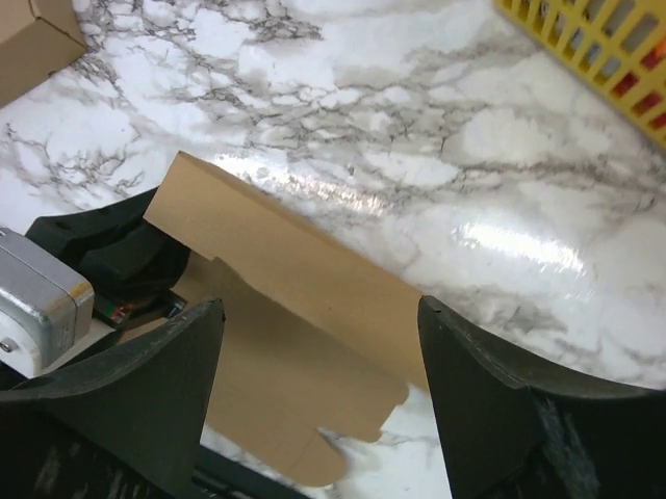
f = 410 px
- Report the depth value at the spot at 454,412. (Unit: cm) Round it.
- ~11cm
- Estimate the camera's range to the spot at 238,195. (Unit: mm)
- ~243mm
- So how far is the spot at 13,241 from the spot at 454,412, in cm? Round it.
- ~17cm
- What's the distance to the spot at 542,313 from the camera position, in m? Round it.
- ~0.31m
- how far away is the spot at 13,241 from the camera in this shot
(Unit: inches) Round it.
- ~6in
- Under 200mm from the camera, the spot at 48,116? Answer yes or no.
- no
